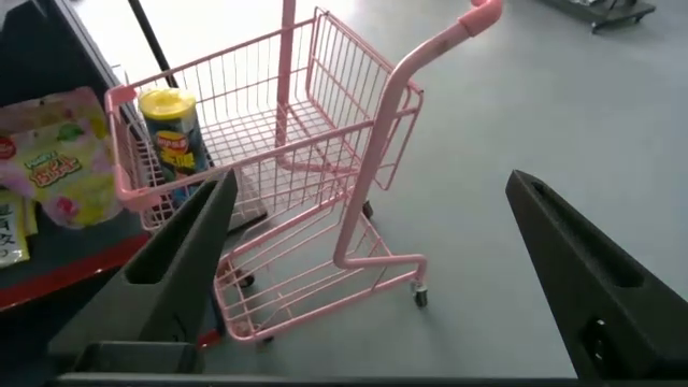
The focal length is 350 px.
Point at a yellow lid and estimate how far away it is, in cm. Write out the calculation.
Pixel: (166, 103)
Endpoints: (139, 104), (195, 104)
Apparent size = 195 - 139 = 56 px
Actual size ~ 7.0 cm
Distance from the camera = focal length * actual size / apparent size = 350 * 7.0 / 56 = 43.8 cm
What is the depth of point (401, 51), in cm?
228.9
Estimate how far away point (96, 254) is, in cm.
66.5
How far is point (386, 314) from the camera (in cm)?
109.6
